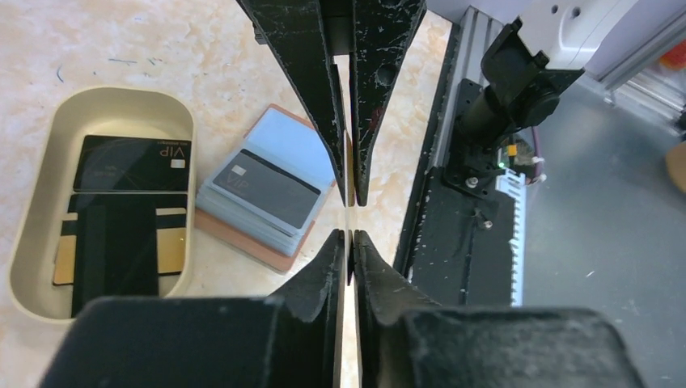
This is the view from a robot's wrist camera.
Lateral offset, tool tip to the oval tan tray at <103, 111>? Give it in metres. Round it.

0.21 left

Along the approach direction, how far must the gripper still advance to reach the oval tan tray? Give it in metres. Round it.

0.17

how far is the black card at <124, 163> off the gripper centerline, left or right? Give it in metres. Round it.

0.19 left

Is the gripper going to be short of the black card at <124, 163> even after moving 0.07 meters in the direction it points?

yes

